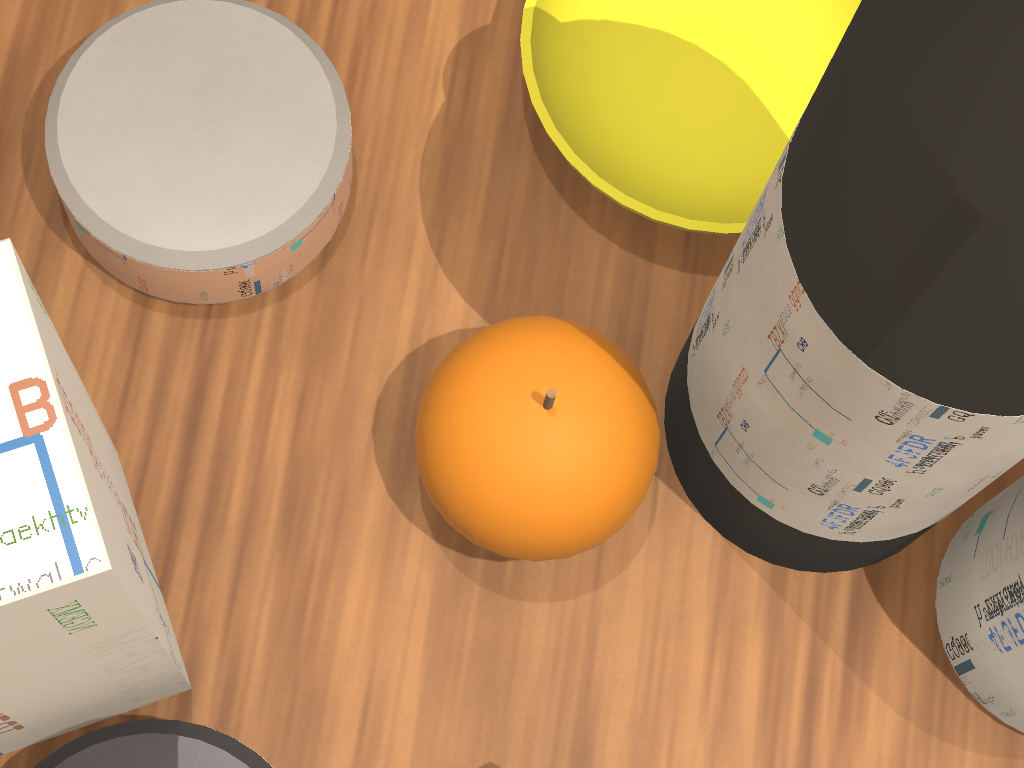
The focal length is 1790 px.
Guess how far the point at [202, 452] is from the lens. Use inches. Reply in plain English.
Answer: Relative to the camera, the point at [202, 452] sits at a depth of 19.9 inches.
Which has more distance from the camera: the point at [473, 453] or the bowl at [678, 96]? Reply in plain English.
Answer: Given the bowl at [678, 96] and the point at [473, 453], the farther one from the lens is the bowl at [678, 96].
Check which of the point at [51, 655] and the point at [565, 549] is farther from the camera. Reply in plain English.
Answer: Between the point at [51, 655] and the point at [565, 549], the more distant from the lens is the point at [565, 549].
